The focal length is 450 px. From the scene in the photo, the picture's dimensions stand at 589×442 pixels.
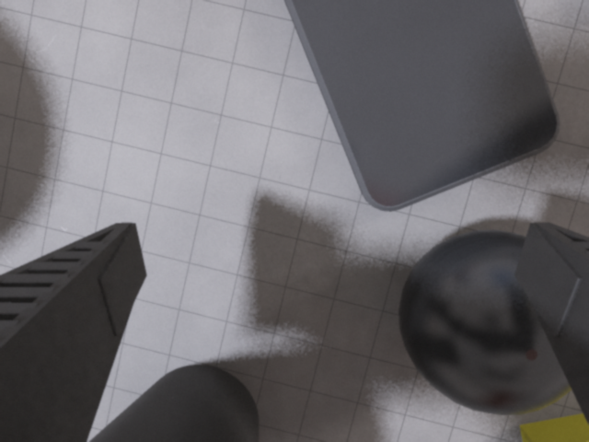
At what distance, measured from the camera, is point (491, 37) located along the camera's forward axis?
0.154m

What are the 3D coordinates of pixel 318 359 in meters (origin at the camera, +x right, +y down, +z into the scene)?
(0.010, 0.055, 0.178)

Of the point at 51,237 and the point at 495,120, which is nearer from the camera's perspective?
the point at 495,120

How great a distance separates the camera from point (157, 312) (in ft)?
0.589

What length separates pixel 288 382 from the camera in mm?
180

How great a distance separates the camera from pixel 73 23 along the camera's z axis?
0.168 metres

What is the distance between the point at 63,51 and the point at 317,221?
11.5cm

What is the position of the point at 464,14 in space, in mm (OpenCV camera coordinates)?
(58, -70, 153)

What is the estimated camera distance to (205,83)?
0.168m

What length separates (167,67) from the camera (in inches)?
6.63

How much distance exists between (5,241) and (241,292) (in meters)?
0.096

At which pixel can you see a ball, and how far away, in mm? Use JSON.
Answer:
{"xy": [479, 327], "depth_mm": 120}

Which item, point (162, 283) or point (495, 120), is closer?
point (495, 120)

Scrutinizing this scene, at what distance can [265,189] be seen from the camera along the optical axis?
172 mm

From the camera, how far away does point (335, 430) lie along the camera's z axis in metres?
0.181

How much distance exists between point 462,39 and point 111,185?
13.8 centimetres

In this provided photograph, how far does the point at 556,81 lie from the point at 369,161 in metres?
0.073
